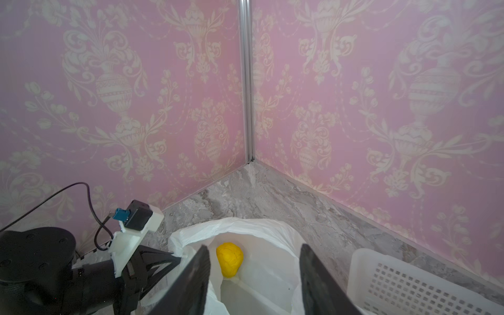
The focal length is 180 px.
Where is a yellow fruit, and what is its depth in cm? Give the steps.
Position in the image: (230, 254)
Edge pixels: (219, 262), (243, 255)
Span in the image = sqrt((243 - 219)^2 + (262 - 255)^2) = 25 px
Physical span ≈ 6.0 cm
Depth = focal length * physical span / span in the image = 180 * 6.0 / 25 = 43.2 cm
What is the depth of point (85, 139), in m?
0.48
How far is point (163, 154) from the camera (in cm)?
64.4
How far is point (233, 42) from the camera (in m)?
0.70
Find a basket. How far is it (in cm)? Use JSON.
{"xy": [391, 288], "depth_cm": 37.5}
